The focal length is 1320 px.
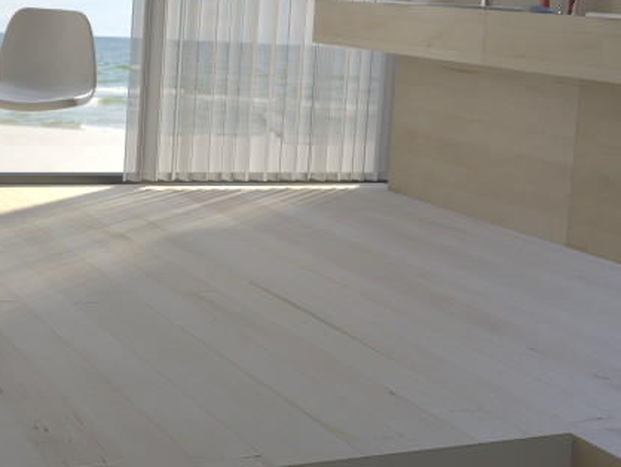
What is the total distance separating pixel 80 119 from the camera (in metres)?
15.2

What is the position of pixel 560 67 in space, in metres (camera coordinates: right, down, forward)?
(0.73, -0.48, 3.79)

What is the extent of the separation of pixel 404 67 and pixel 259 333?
8.23ft

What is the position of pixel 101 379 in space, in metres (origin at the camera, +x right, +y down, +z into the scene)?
(-0.41, 0.28, 2.62)

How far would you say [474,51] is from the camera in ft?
13.7

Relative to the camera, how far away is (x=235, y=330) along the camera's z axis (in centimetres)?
306

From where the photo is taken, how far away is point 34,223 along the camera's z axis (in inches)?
166

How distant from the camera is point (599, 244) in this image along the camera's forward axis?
4.27 meters

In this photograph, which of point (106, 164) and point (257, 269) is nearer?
point (257, 269)

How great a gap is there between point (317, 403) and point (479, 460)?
13.6 inches

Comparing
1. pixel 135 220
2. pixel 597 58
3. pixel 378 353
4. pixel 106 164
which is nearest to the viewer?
pixel 378 353

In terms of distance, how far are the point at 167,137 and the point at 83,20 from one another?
2.20 feet

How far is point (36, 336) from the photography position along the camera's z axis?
290 centimetres

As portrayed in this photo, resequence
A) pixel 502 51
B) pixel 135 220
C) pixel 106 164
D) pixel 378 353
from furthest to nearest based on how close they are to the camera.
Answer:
pixel 106 164
pixel 135 220
pixel 502 51
pixel 378 353

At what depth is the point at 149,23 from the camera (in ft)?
16.4

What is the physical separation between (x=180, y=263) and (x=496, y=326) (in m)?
0.97

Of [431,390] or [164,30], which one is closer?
[431,390]

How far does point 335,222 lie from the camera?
15.1 ft

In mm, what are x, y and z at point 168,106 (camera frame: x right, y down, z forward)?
(-548, -492, 5072)

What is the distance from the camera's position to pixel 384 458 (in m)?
2.30

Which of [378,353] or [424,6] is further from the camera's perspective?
[424,6]

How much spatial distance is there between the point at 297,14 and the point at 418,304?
211 centimetres

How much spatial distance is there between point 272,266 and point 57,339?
3.34 ft
